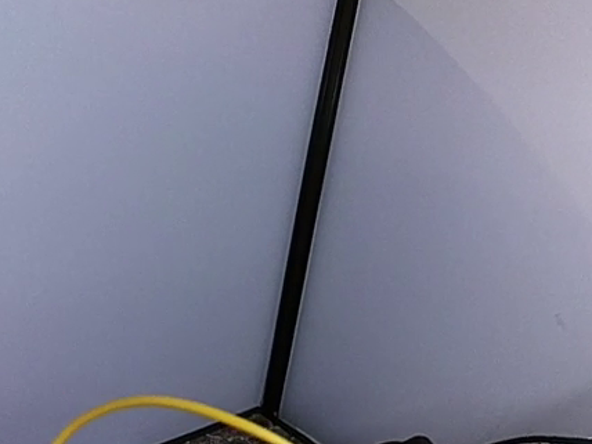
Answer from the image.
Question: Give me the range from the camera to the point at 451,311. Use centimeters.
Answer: About 74.0 cm

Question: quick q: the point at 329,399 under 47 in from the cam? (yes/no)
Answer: Yes

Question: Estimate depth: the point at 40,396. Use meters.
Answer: About 0.599 m

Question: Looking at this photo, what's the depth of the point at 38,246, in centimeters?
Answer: About 56.2 cm

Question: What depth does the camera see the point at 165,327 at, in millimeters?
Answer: About 754 mm

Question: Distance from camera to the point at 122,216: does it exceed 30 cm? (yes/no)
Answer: Yes

